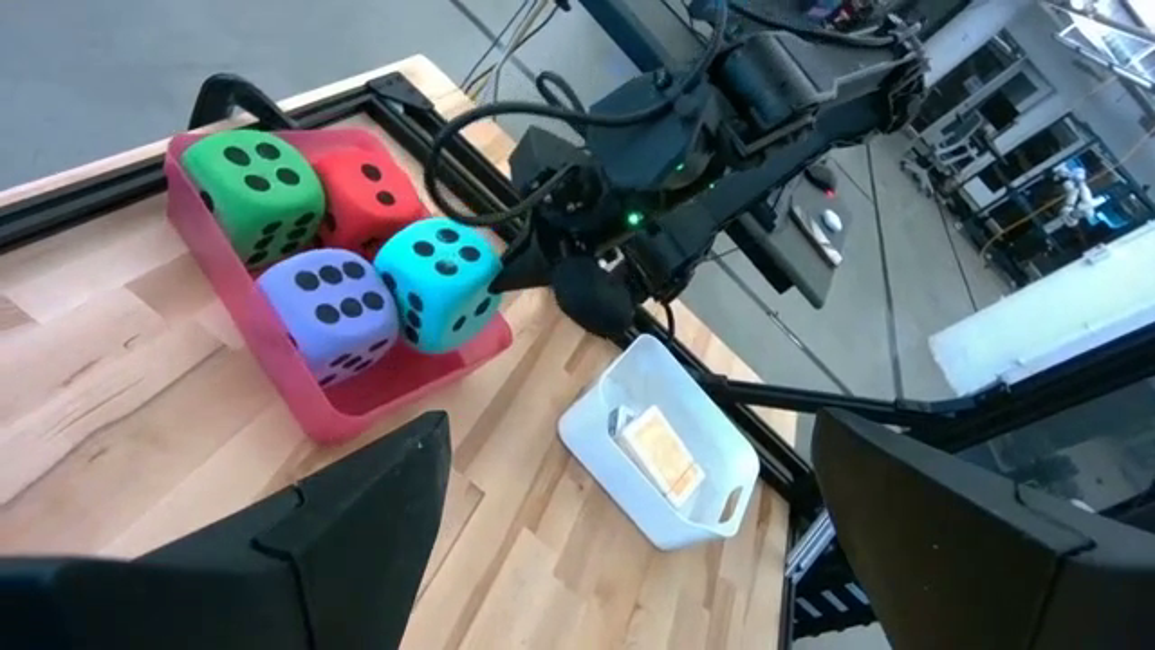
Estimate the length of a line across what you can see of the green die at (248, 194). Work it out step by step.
Physical size ~ 8.3 cm
Edge pixels: (215, 216), (305, 159)
Apparent size = sqrt((305 - 215)**2 + (216 - 159)**2) = 107 px
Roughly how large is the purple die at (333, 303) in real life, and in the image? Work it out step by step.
Physical size ~ 9.2 cm
Edge pixels: (303, 254), (369, 363)
Apparent size = sqrt((369 - 303)**2 + (363 - 254)**2) = 127 px
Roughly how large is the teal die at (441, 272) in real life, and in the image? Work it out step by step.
Physical size ~ 10.3 cm
Edge pixels: (421, 220), (468, 339)
Apparent size = sqrt((468 - 421)**2 + (339 - 220)**2) = 128 px
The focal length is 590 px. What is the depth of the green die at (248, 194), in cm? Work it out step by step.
Depth = focal length * physical size / apparent size = 590 * 8.3 / 107 = 45.8 cm
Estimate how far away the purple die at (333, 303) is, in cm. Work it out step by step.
Depth = focal length * physical size / apparent size = 590 * 9.2 / 127 = 42.7 cm
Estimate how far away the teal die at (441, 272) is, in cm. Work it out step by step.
Depth = focal length * physical size / apparent size = 590 * 10.3 / 128 = 47.5 cm
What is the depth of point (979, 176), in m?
4.958
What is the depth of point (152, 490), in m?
0.361
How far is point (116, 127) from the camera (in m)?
1.479
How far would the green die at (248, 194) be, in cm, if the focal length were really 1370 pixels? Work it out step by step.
Depth = focal length * physical size / apparent size = 1370 * 8.3 / 107 = 106.3 cm
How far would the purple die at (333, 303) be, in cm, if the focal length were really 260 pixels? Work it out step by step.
Depth = focal length * physical size / apparent size = 260 * 9.2 / 127 = 18.8 cm
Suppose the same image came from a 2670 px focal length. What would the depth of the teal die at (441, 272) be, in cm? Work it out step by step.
Depth = focal length * physical size / apparent size = 2670 * 10.3 / 128 = 214.9 cm
